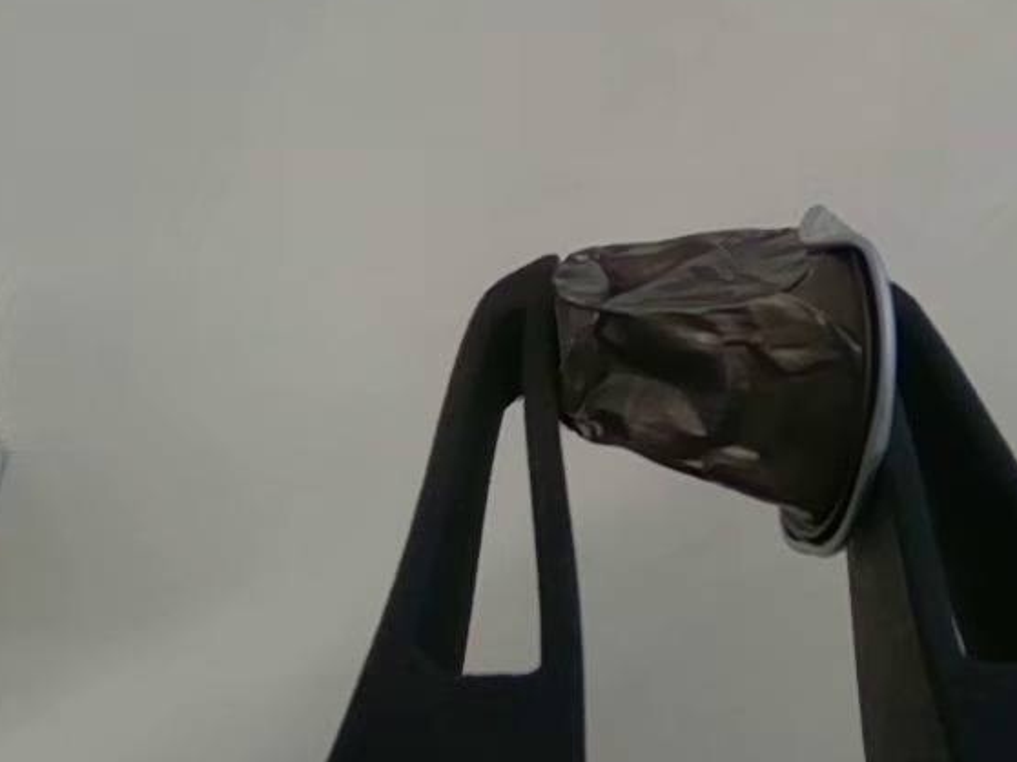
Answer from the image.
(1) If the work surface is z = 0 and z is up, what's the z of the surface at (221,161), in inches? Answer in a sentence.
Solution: Relative to the work surface, the height of the surface at (221,161) is 0.0 inches.
